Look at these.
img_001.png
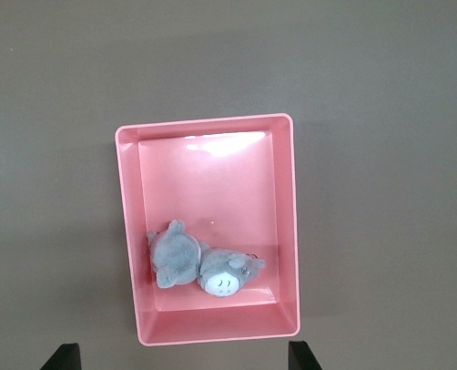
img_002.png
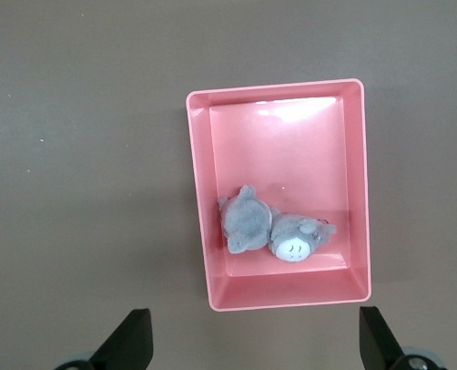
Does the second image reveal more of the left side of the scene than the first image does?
yes
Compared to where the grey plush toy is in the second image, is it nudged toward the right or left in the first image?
left
